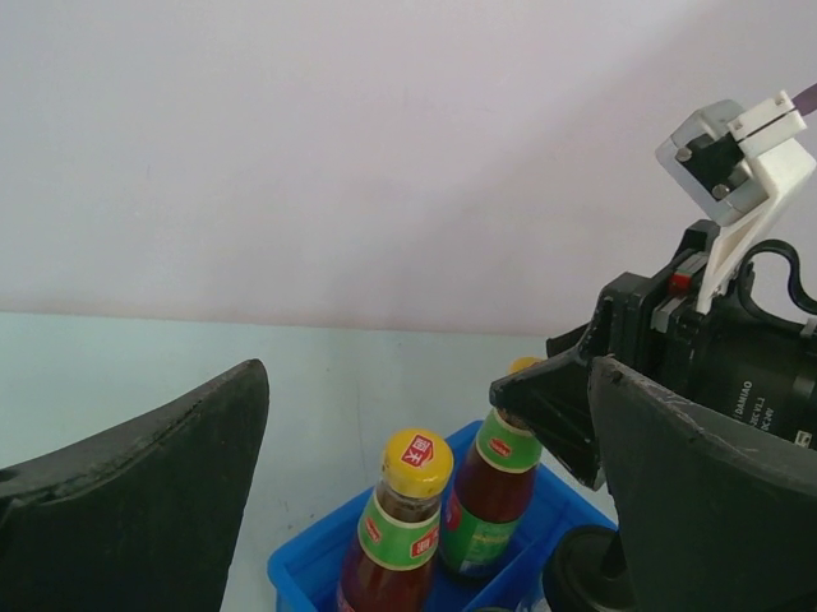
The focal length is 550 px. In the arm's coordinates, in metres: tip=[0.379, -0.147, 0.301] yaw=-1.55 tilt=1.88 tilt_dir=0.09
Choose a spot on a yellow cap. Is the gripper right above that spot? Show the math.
Yellow cap: pixel (418, 458)
Where the gripper would land: below the image
Gap right in the image: about 0.014 m
Gap up in the image: about 0.056 m
Image right, in the arm's axes = (cos(yaw), sin(yaw)) = (cos(-1.55), sin(-1.55)) = (0.021, -1.000)
Image up, in the arm's axes = (-sin(yaw), cos(yaw)) = (1.000, 0.021)
Move = gap right * image right + gap up * image up = 0.014 * (0.021, -1.000) + 0.056 * (1.000, 0.021) = (0.056, -0.013) m
Goal = tip + move = (0.379, -0.147) + (0.056, -0.013) = (0.435, -0.160) m
Length of the move = sqrt(0.056^2 + (-0.013)^2) = 0.057 m
Lined up (within 0.02 m)? 0.057 >= 0.02, so no
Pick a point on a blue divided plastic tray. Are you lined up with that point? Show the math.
Blue divided plastic tray: pixel (305, 561)
Where the gripper would land: below the image
Gap right in the image: about -0.030 m
Gap up in the image: about 0.074 m
Image right, in the arm's axes = (cos(yaw), sin(yaw)) = (cos(-1.55), sin(-1.55)) = (0.021, -1.000)
Image up, in the arm's axes = (-sin(yaw), cos(yaw)) = (1.000, 0.021)
Move = gap right * image right + gap up * image up = -0.030 * (0.021, -1.000) + 0.074 * (1.000, 0.021) = (0.073, 0.032) m
Goal = tip + move = (0.379, -0.147) + (0.073, 0.032) = (0.452, -0.115) m
Length of the move = sqrt(0.073^2 + 0.032^2) = 0.080 m
Lined up (within 0.02 m)? 0.080 >= 0.02, so no
